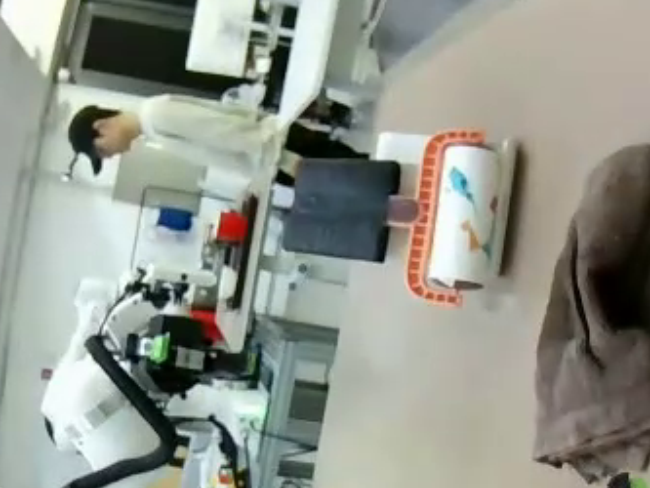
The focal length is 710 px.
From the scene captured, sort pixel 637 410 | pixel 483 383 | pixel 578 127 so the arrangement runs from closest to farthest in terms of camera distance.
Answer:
1. pixel 637 410
2. pixel 578 127
3. pixel 483 383

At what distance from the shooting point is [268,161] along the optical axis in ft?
7.450

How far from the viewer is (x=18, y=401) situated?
5199 mm

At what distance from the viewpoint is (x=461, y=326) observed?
23.26 inches

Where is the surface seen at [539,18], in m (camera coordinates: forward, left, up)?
(0.537, -0.173, 0.181)

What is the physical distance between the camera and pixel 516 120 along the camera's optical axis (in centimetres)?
55.9

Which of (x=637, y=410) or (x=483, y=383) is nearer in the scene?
(x=637, y=410)

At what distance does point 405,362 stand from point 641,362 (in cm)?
40.1

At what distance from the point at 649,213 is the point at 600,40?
0.160 m

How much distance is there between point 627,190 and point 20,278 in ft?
18.260

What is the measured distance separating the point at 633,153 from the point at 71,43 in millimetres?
5805

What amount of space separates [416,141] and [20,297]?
5.328 meters

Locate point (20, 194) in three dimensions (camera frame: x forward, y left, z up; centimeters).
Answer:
(519.3, 235.4, 41.5)

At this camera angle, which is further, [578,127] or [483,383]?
[483,383]

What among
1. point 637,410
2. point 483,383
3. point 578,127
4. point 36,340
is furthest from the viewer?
point 36,340

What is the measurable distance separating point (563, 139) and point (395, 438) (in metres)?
0.359

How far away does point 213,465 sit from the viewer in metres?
2.715

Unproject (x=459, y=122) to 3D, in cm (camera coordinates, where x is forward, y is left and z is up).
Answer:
(68.6, -13.3, 12.0)

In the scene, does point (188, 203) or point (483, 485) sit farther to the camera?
point (188, 203)

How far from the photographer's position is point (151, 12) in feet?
18.429

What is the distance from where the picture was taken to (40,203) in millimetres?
5368

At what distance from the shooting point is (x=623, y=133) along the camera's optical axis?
0.403m

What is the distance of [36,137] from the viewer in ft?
17.736
